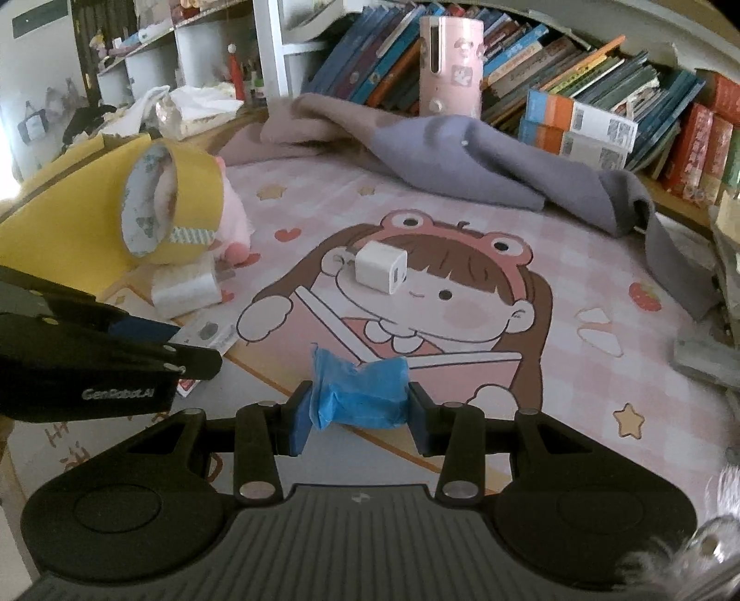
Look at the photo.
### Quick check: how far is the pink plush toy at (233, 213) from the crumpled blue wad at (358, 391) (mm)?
The distance is about 195 mm.

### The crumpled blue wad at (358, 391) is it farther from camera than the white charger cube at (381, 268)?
No

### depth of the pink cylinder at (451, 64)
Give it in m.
Around 0.331 m.

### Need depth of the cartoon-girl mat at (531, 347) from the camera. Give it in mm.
Depth: 204 mm.

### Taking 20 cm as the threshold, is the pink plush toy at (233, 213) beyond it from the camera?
Yes

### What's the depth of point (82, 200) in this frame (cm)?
The depth is 21.9 cm.

